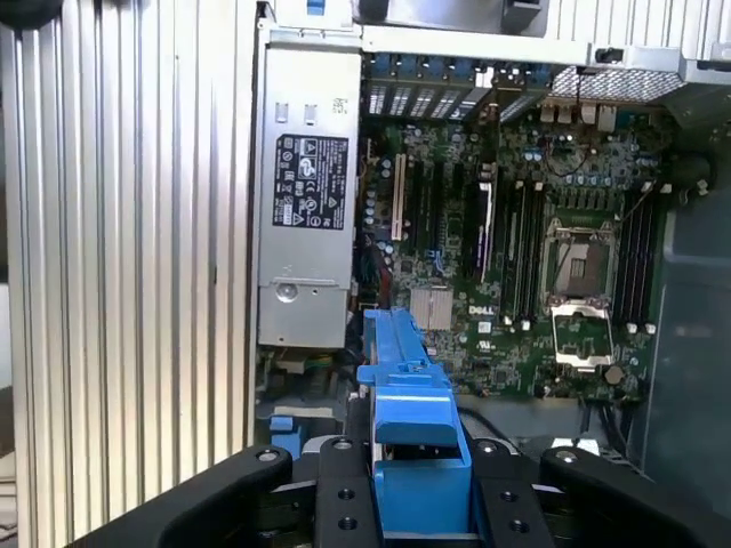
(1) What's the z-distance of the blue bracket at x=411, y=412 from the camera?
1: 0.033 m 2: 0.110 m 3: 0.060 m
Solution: 2: 0.110 m
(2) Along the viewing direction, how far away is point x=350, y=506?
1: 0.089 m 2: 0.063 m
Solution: 1: 0.089 m
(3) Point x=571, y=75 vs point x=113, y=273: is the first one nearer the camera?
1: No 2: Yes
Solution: 2: Yes
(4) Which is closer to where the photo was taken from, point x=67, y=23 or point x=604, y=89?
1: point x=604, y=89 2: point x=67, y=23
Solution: 1: point x=604, y=89
